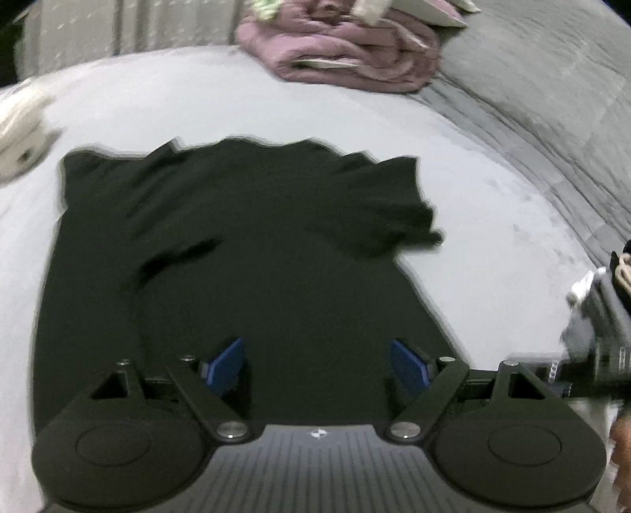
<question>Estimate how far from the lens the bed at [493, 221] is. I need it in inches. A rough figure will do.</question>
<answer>15 inches.</answer>
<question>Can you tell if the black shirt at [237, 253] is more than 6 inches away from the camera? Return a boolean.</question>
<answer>True</answer>
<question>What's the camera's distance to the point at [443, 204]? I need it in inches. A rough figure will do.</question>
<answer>14 inches.</answer>
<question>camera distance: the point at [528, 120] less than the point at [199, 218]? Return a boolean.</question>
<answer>False</answer>
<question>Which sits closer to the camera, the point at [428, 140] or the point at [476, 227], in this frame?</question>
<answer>The point at [476, 227].</answer>
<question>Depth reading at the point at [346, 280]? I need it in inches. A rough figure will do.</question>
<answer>9 inches.</answer>
